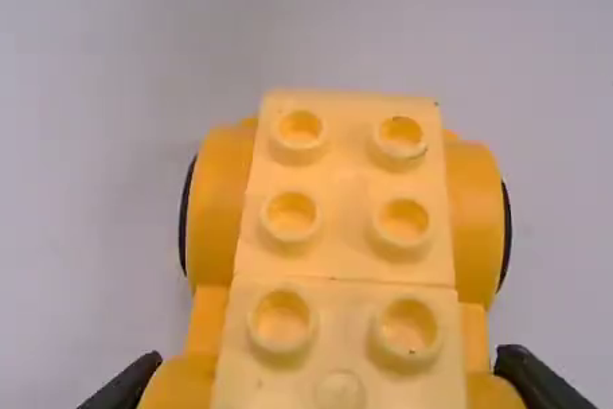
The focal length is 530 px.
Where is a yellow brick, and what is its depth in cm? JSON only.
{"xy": [339, 405], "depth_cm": 6.6}
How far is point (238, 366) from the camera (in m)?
0.069
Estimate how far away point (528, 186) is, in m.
0.134
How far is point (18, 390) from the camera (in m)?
0.101
